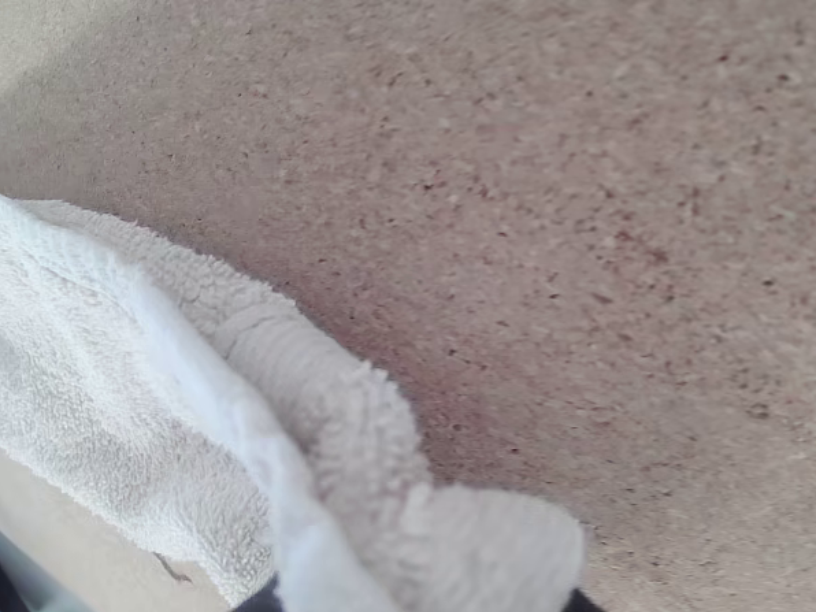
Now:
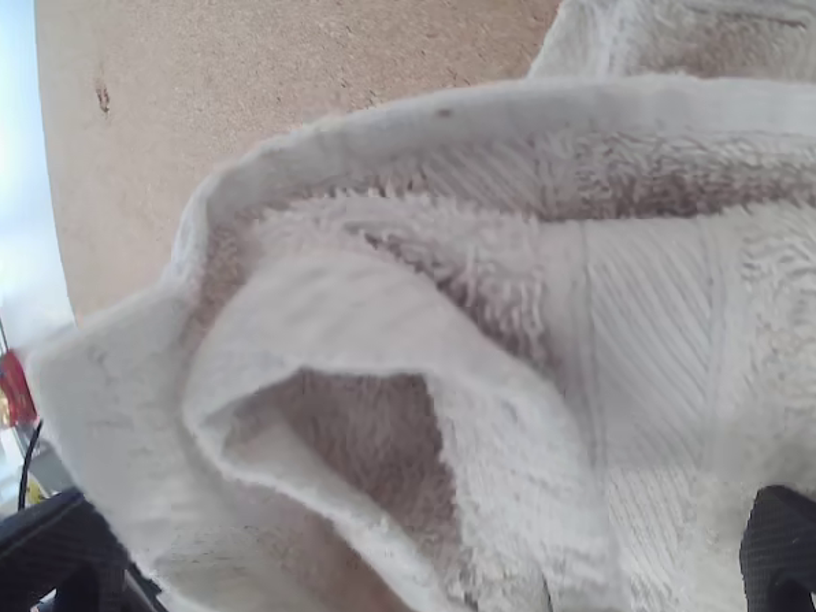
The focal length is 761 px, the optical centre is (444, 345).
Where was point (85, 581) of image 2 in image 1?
on the gripper
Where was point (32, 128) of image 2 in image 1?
out of view
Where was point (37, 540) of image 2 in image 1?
on the gripper
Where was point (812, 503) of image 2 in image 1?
on the gripper
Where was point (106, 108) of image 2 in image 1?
out of view
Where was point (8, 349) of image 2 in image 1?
out of view
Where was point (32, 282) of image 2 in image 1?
out of view
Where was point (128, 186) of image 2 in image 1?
out of view
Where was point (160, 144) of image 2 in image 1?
out of view
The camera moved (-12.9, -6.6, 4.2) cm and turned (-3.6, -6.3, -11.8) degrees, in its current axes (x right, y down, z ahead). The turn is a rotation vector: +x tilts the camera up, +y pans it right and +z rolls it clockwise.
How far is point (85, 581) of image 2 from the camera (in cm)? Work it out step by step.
Match in image 1: it moves with the camera, so can't triangulate
Depth ≈ 8.7 cm
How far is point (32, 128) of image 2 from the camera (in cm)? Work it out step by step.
Match in image 1: out of view, so can't triangulate
Depth ≈ 39.8 cm
